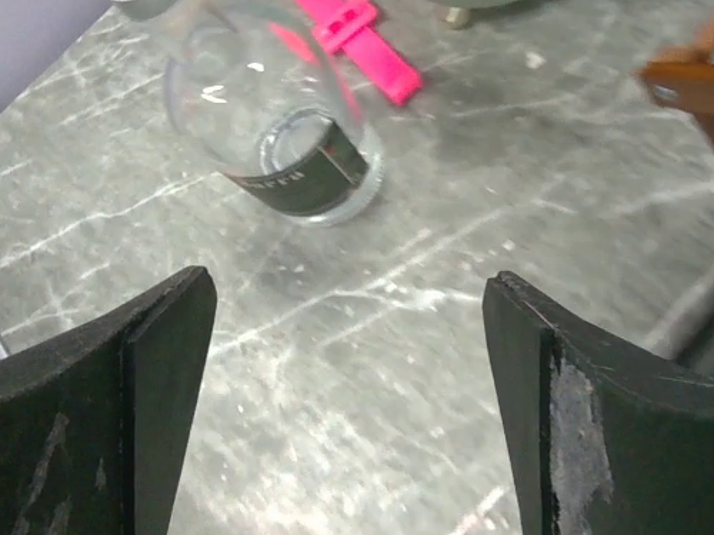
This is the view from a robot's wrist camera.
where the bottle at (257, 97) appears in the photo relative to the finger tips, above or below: above
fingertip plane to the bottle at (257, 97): 16.3 cm
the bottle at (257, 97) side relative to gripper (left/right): left
